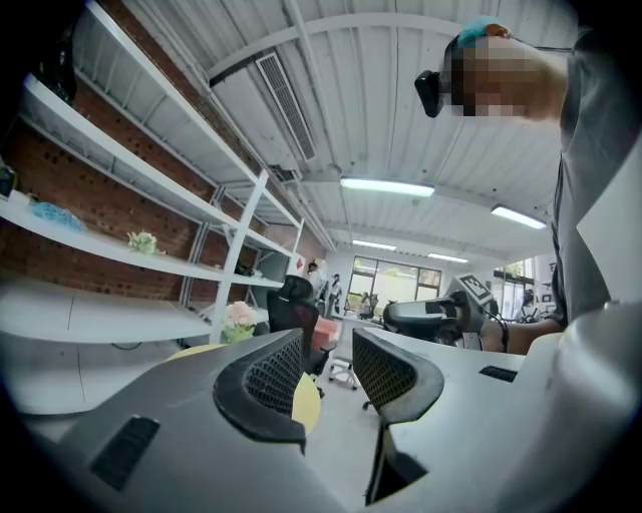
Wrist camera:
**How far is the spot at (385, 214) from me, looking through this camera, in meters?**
3.07

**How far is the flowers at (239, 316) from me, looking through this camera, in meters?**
0.46

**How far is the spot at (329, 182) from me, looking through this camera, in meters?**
2.20

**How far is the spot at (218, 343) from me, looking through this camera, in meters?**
0.99

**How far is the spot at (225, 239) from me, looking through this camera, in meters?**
1.62

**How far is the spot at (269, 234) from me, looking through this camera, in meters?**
2.40

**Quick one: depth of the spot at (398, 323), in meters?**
0.19

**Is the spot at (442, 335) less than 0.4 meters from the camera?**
yep

